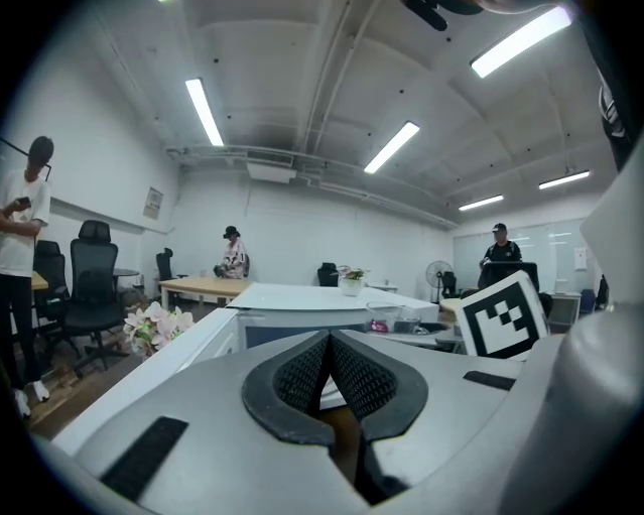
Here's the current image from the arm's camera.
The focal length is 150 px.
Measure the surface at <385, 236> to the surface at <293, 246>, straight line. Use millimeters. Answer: 2516mm.
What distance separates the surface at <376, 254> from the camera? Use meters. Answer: 3.962m.
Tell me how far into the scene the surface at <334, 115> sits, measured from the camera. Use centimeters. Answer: 212.6cm.
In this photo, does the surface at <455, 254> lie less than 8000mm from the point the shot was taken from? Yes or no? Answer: Yes.
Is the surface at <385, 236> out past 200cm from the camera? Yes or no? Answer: Yes.
